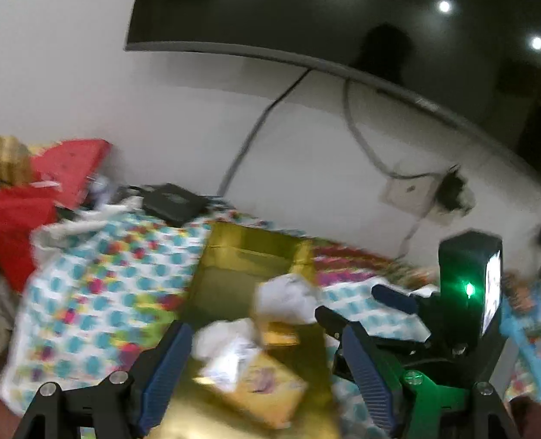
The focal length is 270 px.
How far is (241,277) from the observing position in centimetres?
37.2

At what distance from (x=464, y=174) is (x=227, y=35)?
0.488 m

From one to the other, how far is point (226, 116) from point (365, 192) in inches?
11.69

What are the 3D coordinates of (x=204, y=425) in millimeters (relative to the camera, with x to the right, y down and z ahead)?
(-61, 186, 184)

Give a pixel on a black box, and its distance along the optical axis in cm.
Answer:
(173, 203), 47.0 cm

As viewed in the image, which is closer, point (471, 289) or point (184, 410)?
point (471, 289)

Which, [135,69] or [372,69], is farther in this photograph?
[135,69]

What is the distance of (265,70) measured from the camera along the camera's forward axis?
41.6 centimetres

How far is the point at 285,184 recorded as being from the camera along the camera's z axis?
1.667ft

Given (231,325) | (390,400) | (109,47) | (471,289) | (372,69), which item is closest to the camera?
(390,400)

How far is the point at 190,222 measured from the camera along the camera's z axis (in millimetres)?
463

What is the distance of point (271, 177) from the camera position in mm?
507

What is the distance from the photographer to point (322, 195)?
0.507m

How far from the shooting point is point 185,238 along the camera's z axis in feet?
1.390

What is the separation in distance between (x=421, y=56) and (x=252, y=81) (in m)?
0.284

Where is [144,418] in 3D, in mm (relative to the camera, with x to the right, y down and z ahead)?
(-37, 57, 55)

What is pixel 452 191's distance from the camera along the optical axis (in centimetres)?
40.8

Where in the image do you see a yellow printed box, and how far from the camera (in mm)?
(257,380), 195 mm

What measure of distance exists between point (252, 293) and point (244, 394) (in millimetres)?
174
